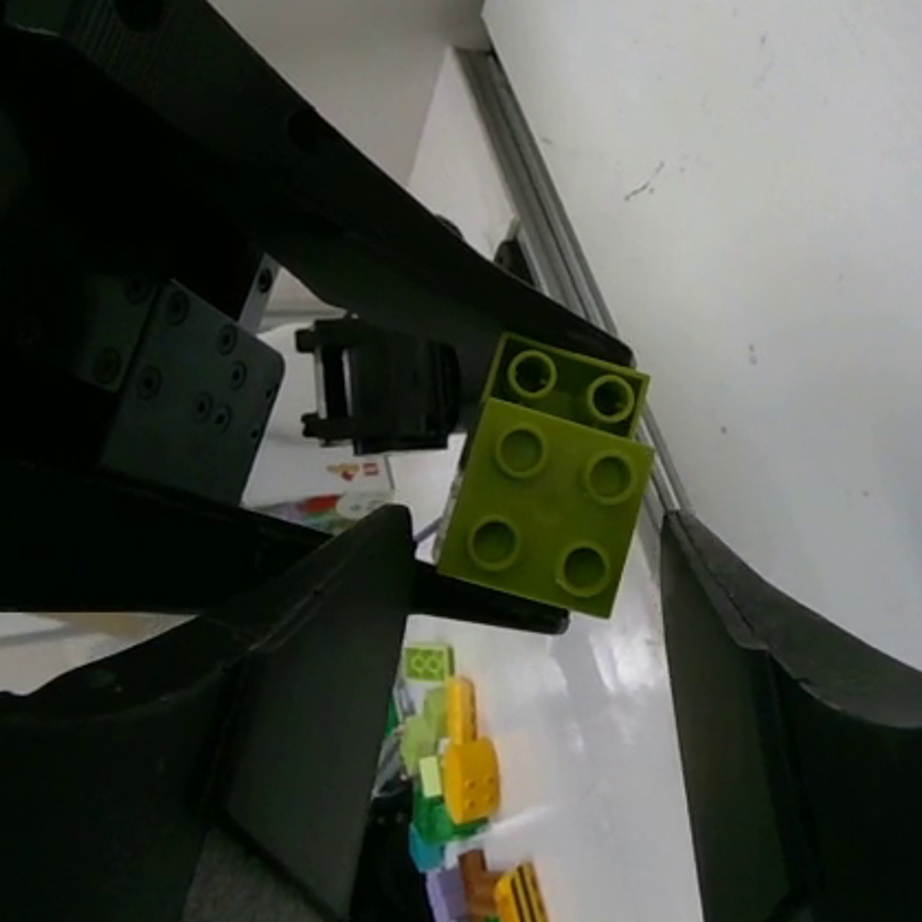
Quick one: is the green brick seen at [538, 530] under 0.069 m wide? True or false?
True.
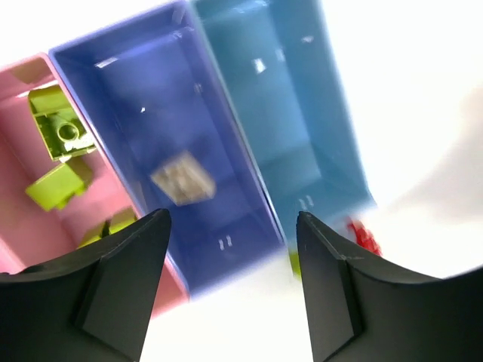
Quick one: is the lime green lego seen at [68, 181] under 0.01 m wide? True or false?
False.
